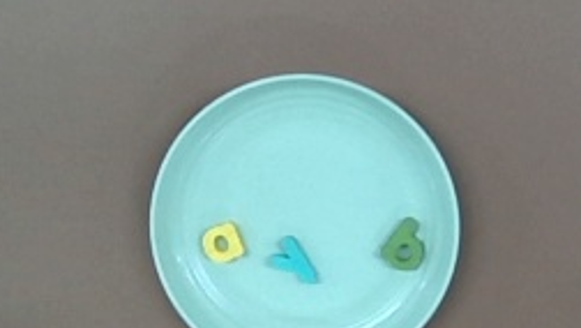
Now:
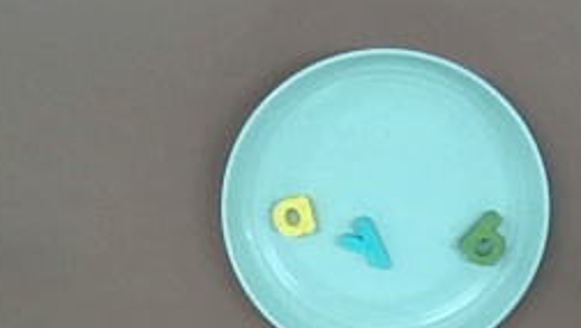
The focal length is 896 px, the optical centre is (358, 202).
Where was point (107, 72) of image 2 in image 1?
[35, 127]
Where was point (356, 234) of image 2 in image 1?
[283, 253]
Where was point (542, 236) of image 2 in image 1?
[456, 237]
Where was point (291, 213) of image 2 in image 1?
[219, 240]
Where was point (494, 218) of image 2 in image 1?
[412, 224]
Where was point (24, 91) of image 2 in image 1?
out of view
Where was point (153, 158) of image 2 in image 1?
[86, 202]
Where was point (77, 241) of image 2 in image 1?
[24, 289]
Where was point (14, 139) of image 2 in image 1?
out of view
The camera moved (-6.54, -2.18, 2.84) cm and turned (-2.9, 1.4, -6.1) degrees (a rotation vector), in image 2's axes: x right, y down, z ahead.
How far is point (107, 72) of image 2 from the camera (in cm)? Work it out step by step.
Match in image 1: (35, 127)
Lens distortion: small
With the camera's turn undone = (35, 127) rotated by (2.9, -1.4, 6.1) degrees = (20, 45)
Shift in x = 20 - 107 = -87 px
Pixels from centre = 20 - 358 = -338 px
Depth = (focal length * move right - pixels from centre * move ahead) / shift = (896 * (-6.54) - (-338) * 2.84) / (-87) = (-5859.84 - (-959.92)) / (-87) = -4899.92 / (-87) = 56.3 cm
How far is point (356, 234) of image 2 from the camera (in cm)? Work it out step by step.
Match in image 1: (283, 253)
Lens distortion: small
With the camera's turn undone = (283, 253) rotated by (2.9, -1.4, 6.1) degrees = (258, 198)
Shift in x = 258 - 356 = -98 px
Pixels from centre = 258 - 358 = -100 px
Depth = (focal length * move right - pixels from centre * move ahead) / shift = (896 * (-6.54) - (-100) * 2.84) / (-98) = (-5859.84 - (-284)) / (-98) = -5575.84 / (-98) = 56.9 cm
